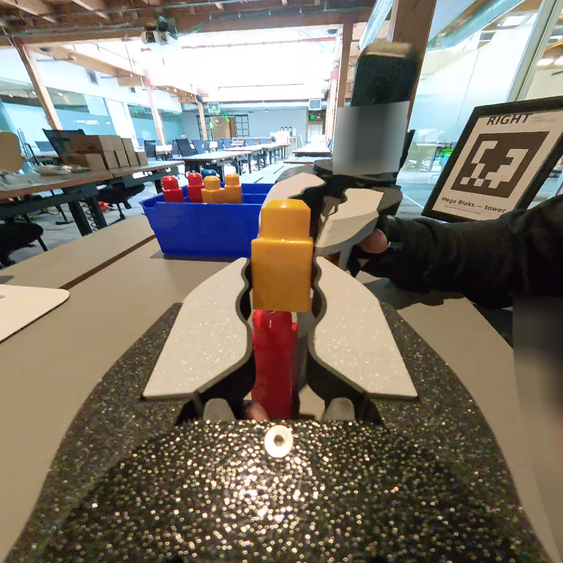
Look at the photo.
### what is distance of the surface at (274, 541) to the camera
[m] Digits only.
0.038

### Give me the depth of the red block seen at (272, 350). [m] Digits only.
0.153

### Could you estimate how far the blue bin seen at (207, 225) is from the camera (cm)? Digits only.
41.5

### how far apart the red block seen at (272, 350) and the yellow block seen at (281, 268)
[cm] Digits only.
6.0

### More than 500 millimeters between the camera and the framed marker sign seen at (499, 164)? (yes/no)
Yes.

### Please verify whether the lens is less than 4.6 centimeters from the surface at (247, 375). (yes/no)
No.

